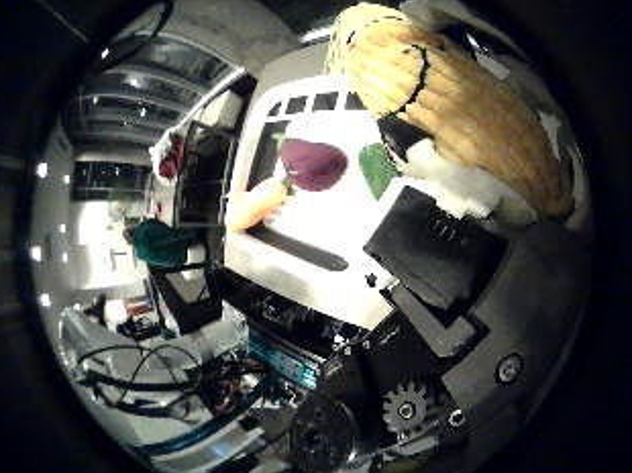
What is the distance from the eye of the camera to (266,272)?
1.487 feet

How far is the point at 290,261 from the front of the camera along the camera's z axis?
0.27 metres

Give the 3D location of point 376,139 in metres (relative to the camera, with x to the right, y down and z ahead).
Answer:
(0.120, -0.191, 0.261)

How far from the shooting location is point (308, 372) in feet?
1.10

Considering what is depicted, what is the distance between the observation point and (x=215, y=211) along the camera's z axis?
1717mm

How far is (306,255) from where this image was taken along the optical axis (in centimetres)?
29.6

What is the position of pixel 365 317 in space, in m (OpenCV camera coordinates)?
(0.116, 0.186, 0.321)

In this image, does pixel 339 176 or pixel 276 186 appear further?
pixel 276 186

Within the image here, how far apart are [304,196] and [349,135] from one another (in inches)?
6.62

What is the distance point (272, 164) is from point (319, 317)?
28.84 inches

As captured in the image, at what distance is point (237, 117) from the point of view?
4.736 ft

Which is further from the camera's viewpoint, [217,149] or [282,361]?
[217,149]

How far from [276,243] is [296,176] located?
151 mm

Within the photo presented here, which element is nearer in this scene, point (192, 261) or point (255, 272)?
point (255, 272)

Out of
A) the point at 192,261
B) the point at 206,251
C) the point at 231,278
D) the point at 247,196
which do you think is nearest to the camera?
the point at 247,196

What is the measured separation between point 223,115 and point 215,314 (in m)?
1.98

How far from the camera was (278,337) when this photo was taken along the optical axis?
37.2cm

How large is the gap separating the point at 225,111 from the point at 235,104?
17.7cm

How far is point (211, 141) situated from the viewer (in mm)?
1824

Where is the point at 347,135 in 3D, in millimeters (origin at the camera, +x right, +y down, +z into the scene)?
(68, -215, 288)

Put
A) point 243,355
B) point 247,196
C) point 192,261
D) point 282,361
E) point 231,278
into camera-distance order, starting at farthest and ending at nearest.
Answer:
point 192,261
point 231,278
point 243,355
point 282,361
point 247,196

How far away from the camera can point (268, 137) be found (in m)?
0.34

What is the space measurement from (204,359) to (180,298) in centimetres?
49.0
